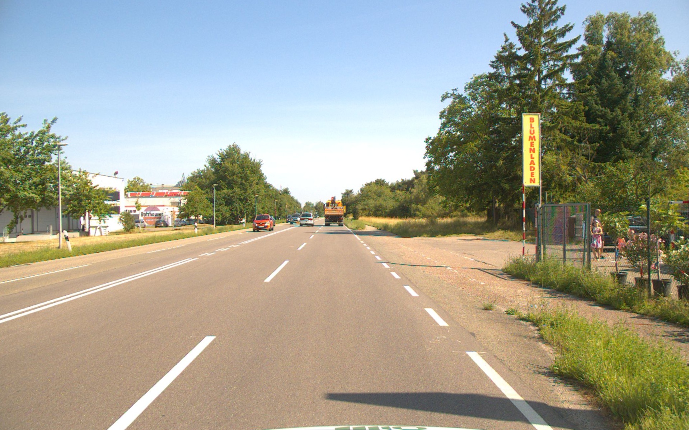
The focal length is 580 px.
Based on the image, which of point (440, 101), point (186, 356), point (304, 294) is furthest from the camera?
point (440, 101)

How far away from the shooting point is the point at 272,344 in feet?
22.6

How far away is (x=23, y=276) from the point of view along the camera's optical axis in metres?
16.2

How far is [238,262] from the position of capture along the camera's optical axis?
716 inches

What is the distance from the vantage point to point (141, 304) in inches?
376

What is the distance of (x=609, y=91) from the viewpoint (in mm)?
46336

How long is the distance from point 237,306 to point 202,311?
75 centimetres

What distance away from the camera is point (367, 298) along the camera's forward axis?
34.5 feet

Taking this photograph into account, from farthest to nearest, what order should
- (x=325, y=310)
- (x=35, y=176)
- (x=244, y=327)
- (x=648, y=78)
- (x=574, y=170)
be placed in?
(x=648, y=78)
(x=574, y=170)
(x=35, y=176)
(x=325, y=310)
(x=244, y=327)

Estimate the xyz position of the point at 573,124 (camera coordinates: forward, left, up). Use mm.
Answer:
(41595, -16016, 5983)

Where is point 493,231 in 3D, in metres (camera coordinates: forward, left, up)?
(40.72, -10.08, -1.33)

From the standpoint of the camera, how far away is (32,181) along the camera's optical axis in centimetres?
3767

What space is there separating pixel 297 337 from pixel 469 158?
37.5m

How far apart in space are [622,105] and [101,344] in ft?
157

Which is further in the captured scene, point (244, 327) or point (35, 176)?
point (35, 176)

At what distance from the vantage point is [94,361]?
6040 millimetres

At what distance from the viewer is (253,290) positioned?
37.8ft

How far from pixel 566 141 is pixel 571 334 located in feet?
126

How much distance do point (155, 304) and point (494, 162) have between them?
1349 inches

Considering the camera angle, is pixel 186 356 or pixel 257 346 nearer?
pixel 186 356

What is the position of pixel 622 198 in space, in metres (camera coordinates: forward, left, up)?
(30.39, -14.31, 0.67)

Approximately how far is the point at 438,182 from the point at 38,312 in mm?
38610

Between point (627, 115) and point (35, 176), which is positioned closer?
point (35, 176)
